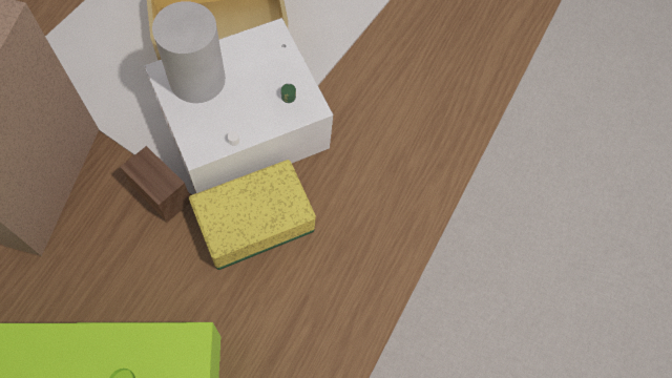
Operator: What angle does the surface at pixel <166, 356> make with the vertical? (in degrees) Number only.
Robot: 90
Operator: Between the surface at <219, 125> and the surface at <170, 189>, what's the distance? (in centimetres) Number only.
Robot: 6
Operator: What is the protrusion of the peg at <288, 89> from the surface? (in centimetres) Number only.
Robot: 1
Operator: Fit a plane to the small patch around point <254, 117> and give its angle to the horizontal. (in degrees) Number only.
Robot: 0
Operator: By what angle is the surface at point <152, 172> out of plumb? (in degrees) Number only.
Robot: 90
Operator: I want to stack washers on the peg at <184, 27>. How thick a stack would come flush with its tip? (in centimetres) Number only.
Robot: 7
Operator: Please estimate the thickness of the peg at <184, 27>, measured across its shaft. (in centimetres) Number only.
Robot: 4
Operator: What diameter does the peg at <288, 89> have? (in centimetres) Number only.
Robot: 1
